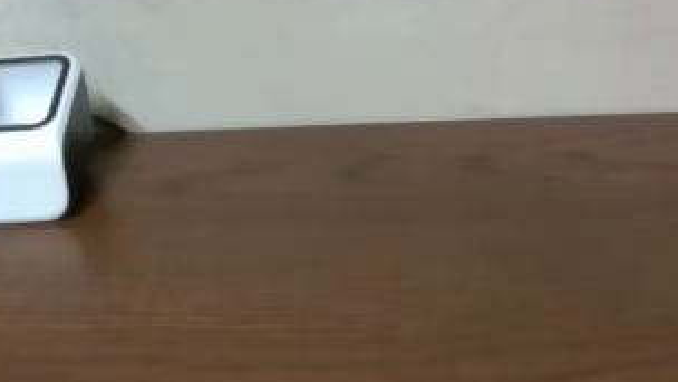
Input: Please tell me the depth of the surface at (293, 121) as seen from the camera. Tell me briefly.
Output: From the viewpoint of this photo, the surface at (293, 121) is 24.1 inches away.
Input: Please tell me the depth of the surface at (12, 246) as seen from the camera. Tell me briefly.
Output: From the viewpoint of this photo, the surface at (12, 246) is 18.3 inches away.
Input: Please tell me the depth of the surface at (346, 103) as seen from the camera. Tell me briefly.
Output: From the viewpoint of this photo, the surface at (346, 103) is 23.8 inches away.
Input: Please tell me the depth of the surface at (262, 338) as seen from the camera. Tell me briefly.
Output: From the viewpoint of this photo, the surface at (262, 338) is 14.9 inches away.
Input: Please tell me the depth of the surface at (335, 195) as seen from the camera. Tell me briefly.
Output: From the viewpoint of this photo, the surface at (335, 195) is 20.2 inches away.
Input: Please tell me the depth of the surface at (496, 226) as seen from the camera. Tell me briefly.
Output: From the viewpoint of this photo, the surface at (496, 226) is 18.5 inches away.
